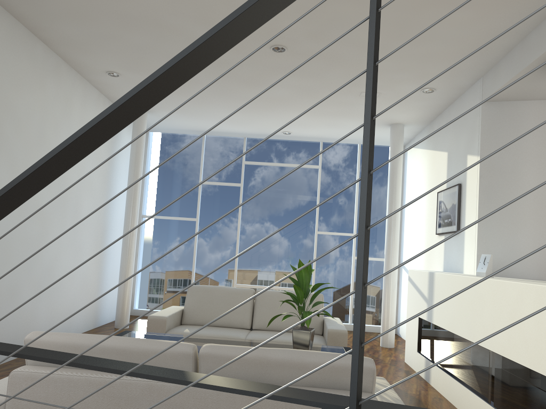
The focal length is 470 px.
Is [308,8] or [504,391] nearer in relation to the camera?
[504,391]

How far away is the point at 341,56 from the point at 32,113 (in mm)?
2351

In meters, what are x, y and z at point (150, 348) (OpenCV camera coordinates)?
(-0.44, 0.47, 1.68)

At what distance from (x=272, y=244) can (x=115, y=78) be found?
283 centimetres

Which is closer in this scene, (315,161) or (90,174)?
(90,174)

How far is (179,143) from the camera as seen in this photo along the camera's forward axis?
627cm

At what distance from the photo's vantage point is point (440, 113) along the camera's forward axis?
15.4ft

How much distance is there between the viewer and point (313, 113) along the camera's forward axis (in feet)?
16.4

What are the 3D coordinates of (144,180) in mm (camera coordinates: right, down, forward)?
(-1679, -473, 6189)

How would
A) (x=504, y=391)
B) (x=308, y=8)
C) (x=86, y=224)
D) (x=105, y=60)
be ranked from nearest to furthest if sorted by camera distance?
(x=504, y=391)
(x=308, y=8)
(x=105, y=60)
(x=86, y=224)

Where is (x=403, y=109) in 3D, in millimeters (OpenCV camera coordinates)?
(1293, -1057, 4667)

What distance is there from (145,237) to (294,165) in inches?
85.3

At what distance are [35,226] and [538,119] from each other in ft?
13.0

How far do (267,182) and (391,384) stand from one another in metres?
3.32

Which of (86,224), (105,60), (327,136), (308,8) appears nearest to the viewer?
(308,8)

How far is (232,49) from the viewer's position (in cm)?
353

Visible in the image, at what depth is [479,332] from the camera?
2.75 meters

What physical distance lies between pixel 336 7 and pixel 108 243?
358 cm

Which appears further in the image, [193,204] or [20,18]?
[193,204]

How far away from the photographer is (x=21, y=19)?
10.7 feet

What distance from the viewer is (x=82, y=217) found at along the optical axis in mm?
4510

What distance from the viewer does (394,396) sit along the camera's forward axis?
1966 mm

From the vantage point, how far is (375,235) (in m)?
6.11
